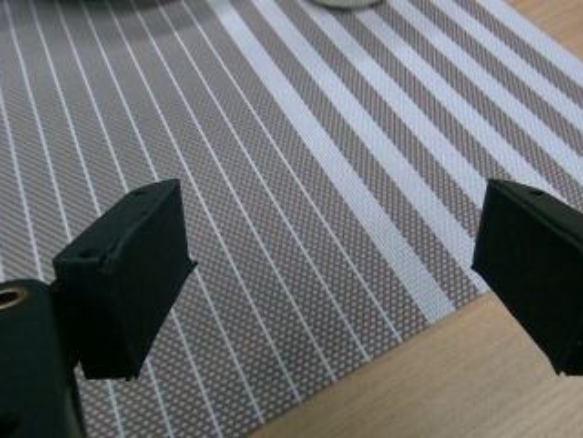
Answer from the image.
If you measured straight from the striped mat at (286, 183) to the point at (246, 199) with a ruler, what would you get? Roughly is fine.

18 millimetres

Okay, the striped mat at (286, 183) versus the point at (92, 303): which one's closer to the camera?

the point at (92, 303)

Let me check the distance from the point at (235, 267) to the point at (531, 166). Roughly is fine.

131 millimetres

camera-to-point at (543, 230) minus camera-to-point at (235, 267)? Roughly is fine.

-68 millimetres

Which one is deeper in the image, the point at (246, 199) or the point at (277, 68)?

the point at (277, 68)

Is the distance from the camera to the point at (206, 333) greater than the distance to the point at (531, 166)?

no

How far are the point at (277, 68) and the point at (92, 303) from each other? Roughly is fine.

159 millimetres

